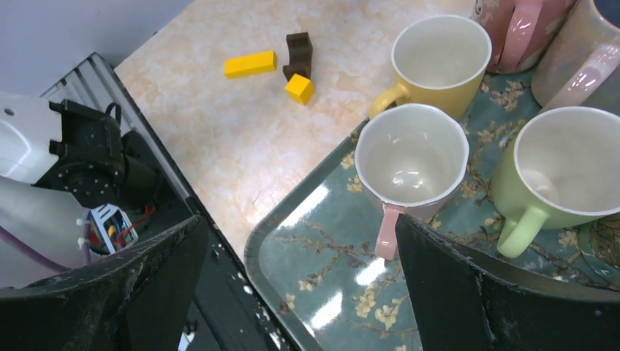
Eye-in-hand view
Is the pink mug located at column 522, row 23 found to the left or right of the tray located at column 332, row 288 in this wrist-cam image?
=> Right.
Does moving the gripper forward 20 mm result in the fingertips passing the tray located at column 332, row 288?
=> No.
